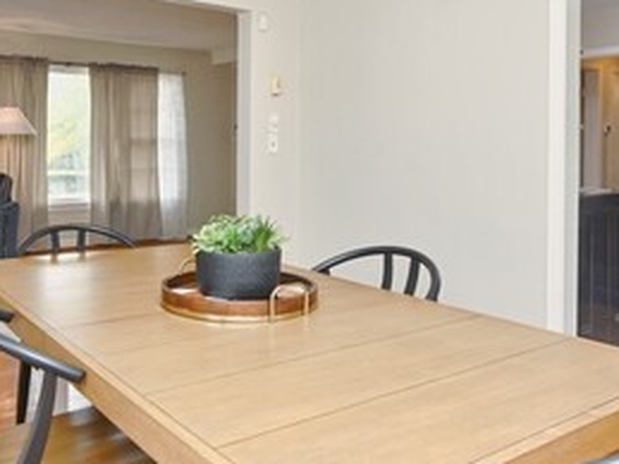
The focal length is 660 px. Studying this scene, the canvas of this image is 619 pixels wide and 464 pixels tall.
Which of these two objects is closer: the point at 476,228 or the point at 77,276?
the point at 77,276

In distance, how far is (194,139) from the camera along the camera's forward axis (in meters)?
8.24

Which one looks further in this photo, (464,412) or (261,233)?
(261,233)

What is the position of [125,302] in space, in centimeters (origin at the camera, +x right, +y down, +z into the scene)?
(-53, 19, 187)

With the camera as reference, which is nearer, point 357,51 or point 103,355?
point 103,355

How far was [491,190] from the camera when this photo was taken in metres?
3.55

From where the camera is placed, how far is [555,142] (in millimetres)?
3281

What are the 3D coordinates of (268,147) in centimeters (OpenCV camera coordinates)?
(-29, -57, 435)

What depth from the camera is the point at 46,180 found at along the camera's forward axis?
683 centimetres

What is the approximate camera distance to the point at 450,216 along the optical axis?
3738 mm

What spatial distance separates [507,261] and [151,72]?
17.3ft

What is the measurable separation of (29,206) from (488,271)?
492cm

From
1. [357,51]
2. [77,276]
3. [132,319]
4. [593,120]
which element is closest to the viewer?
[132,319]

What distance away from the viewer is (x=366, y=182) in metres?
4.12

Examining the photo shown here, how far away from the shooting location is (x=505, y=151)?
3465mm

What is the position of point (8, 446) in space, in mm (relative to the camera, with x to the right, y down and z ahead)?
(-768, 534, 1682)

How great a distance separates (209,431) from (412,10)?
3.18 metres

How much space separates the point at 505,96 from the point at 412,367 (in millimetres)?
2285

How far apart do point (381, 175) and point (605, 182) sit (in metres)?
4.21

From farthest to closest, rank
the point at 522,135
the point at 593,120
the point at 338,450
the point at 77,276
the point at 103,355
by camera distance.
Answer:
1. the point at 593,120
2. the point at 522,135
3. the point at 77,276
4. the point at 103,355
5. the point at 338,450

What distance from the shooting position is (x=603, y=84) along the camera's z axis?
7.39 meters

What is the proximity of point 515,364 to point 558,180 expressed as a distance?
194cm

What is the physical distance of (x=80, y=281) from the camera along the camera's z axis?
2.09m
